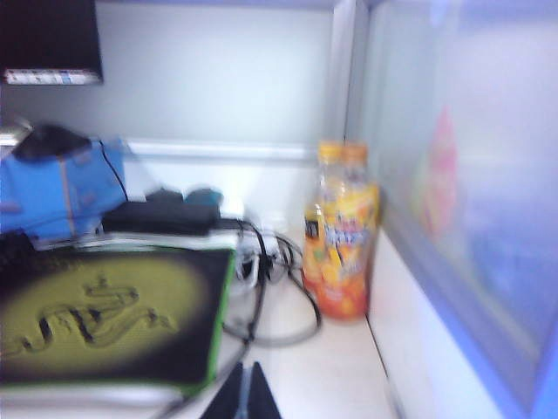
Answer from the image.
camera depth of the point at (x=227, y=158): 738mm.
larger camera distance the point at (x=330, y=277) or the point at (x=508, y=140): The point at (x=330, y=277).
estimated depth of the point at (x=180, y=360): 346mm.
front-most of the point at (x=79, y=80), the point at (x=349, y=157): The point at (x=349, y=157).
the point at (x=21, y=72) distance from viewpoint: 587mm.
Euclidean the point at (x=508, y=140)–the point at (x=180, y=360): 304mm.
